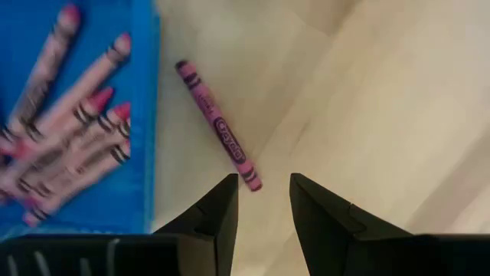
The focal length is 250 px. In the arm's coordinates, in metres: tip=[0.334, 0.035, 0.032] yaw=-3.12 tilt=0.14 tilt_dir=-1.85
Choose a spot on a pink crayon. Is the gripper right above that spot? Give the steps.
Pink crayon: pixel (186, 69)
Going straight down, the gripper lands at: (260, 156)
Offset right in the picture ~ -0.041 m
Offset up in the picture ~ 0.050 m
Picture right, in the arm's axes = (cos(yaw), sin(yaw)) = (cos(-3.12), sin(-3.12)) = (-1.000, -0.022)
Picture up, in the arm's axes = (-sin(yaw), cos(yaw)) = (0.022, -1.000)
Move = offset right * picture right + offset up * picture up = -0.041 * (-1.000, -0.022) + 0.050 * (0.022, -1.000) = (0.042, -0.049) m
Target = tip + move = (0.334, 0.035) + (0.042, -0.049) = (0.376, -0.014) m
Distance to move = sqrt(0.042**2 + (-0.049)**2) = 0.065 m
Lined up (within 0.02 m)? 0.065 >= 0.02, so no
